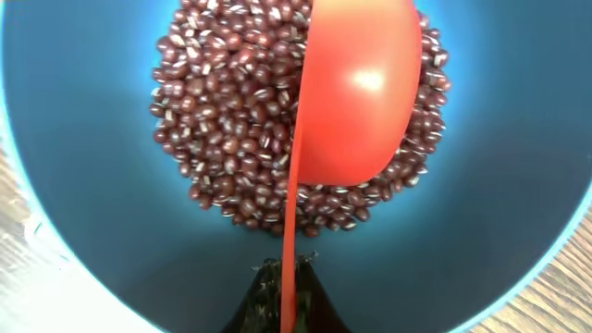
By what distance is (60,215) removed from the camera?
0.287 feet

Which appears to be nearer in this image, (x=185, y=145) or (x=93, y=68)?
(x=93, y=68)

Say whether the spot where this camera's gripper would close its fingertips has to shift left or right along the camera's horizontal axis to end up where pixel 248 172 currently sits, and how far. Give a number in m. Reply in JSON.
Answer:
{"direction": "left", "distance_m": 0.019}

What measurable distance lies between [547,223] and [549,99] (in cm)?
3.8

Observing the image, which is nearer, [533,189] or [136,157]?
[533,189]

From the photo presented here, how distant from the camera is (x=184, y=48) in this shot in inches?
4.88

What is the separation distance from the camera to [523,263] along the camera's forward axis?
8.3 centimetres

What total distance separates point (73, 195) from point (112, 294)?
0.110 feet

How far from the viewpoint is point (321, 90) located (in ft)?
0.301

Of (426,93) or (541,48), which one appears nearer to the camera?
(541,48)

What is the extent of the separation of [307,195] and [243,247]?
0.035m

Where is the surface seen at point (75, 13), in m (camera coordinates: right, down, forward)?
(-0.069, -0.048, 0.094)

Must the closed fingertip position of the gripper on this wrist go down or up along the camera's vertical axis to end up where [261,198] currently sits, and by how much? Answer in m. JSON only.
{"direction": "up", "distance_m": 0.020}

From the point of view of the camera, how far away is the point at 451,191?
120 mm

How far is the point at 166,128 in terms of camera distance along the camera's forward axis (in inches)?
4.96

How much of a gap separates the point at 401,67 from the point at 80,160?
10.8 centimetres

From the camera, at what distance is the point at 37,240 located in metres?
0.170

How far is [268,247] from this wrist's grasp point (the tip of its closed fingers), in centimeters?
3.6

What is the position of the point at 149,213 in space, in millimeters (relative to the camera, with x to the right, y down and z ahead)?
(-55, 18, 114)

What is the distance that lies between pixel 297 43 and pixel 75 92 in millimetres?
82

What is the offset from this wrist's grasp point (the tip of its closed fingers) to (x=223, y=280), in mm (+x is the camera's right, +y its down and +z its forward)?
(-26, 8, 15)

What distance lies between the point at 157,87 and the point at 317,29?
7.4 centimetres

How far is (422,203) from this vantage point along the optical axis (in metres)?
0.129

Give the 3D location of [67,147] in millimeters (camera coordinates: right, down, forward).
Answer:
(-73, -6, 95)

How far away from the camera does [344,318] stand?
0.323 feet
